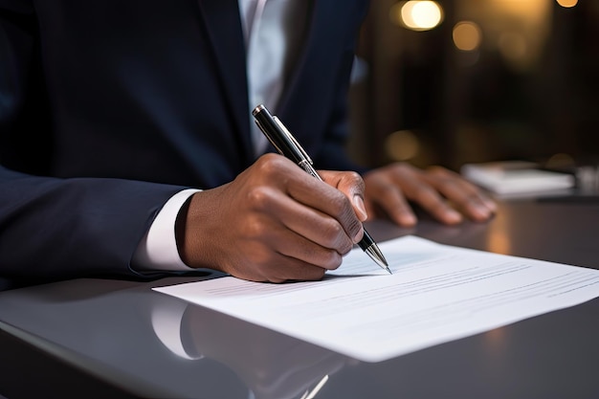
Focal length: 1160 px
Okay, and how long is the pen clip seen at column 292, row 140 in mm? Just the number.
41

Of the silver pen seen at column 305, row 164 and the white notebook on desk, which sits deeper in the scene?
white notebook on desk

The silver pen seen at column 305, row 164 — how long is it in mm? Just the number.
138

